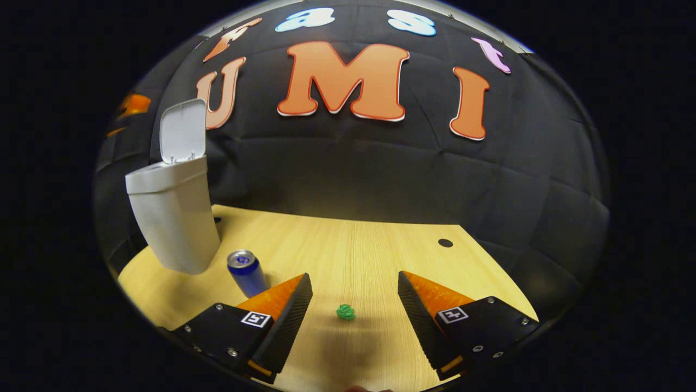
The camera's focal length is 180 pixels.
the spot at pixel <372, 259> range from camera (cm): 41
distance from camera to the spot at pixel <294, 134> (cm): 45
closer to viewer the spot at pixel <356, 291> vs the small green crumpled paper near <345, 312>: small green crumpled paper near <345, 312>
